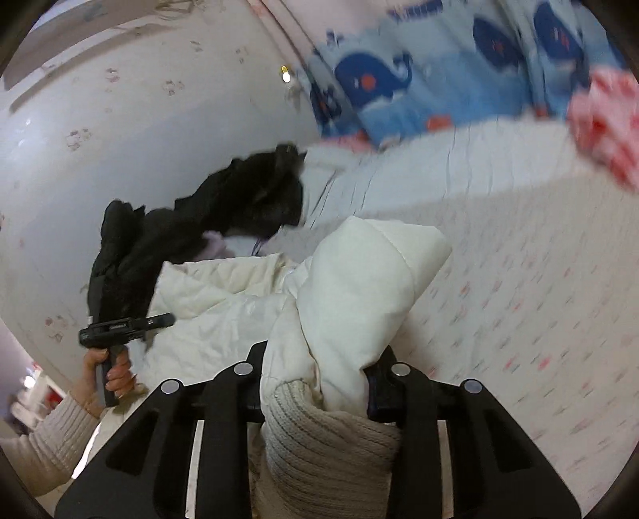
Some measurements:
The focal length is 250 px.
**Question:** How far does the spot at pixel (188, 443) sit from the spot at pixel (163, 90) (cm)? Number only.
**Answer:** 130.1

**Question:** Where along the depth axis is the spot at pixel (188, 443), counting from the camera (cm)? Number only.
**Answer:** 5.1

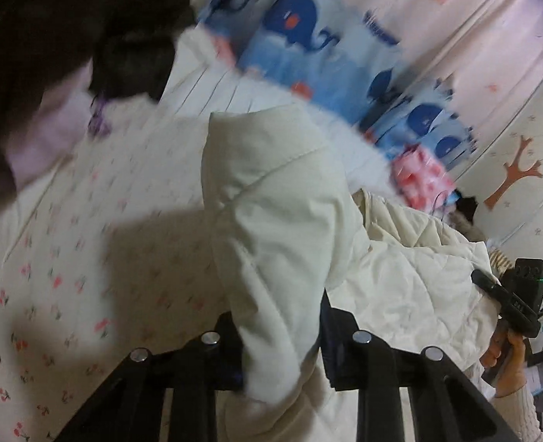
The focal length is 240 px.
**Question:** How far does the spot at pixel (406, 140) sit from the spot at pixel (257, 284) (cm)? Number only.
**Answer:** 113.6

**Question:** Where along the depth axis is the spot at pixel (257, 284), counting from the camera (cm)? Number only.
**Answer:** 8.5

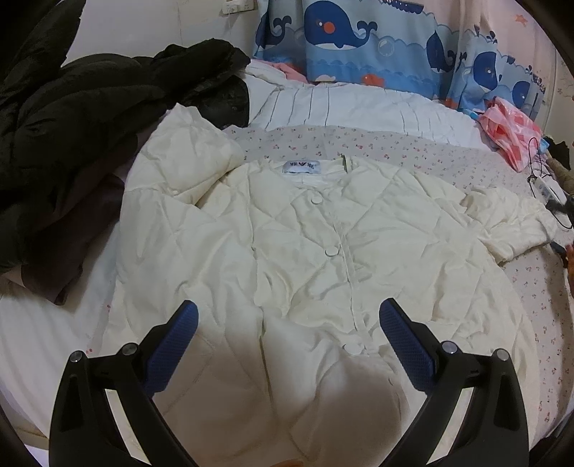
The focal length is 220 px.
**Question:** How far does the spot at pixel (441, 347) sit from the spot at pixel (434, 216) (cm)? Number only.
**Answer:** 26.8

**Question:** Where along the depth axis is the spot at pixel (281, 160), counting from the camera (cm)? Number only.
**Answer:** 42.9

